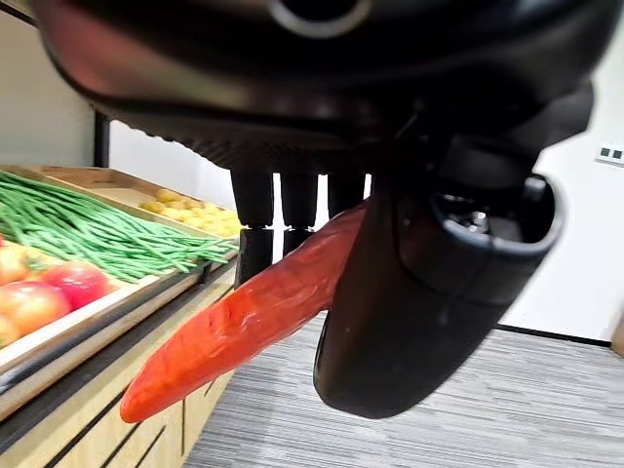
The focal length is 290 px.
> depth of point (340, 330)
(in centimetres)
7.0
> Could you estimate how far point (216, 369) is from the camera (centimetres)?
9.3
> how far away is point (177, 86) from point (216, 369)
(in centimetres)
8.0
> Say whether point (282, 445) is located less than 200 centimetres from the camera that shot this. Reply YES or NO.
YES
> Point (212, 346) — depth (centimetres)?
9.1
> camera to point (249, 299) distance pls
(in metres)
0.089
